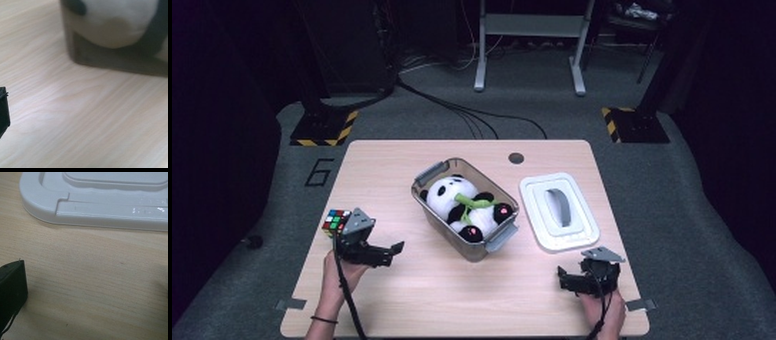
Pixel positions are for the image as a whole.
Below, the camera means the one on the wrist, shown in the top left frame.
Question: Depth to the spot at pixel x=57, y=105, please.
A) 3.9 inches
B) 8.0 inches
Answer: B

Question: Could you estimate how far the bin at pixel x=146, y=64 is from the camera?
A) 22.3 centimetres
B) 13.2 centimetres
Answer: A

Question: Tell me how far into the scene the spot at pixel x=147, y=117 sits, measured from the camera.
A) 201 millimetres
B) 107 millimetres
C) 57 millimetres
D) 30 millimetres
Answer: A

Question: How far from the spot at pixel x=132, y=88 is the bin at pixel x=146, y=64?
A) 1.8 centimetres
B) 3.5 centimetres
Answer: B

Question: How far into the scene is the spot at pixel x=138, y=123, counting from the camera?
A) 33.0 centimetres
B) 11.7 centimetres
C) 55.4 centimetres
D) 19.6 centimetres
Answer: D

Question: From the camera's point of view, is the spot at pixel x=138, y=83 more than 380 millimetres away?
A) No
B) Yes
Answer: A

